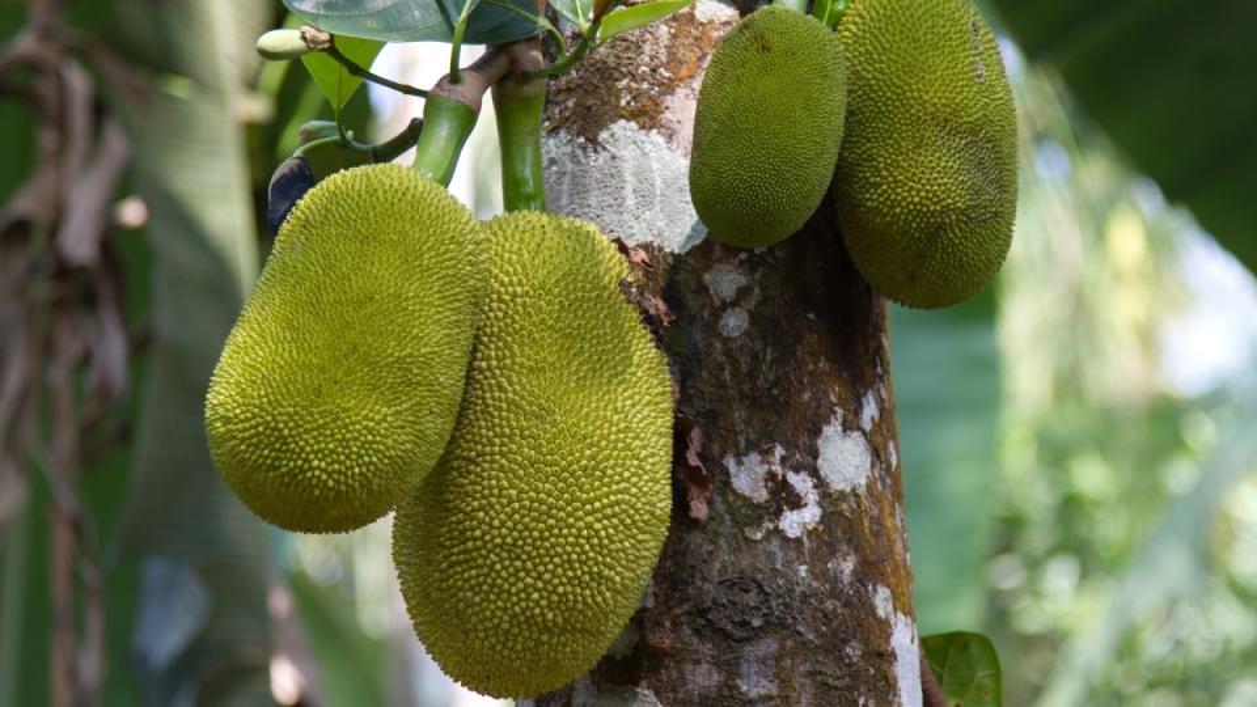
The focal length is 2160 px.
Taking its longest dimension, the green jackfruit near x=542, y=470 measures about 0.3 m.
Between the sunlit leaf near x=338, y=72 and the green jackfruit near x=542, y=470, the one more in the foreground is the green jackfruit.
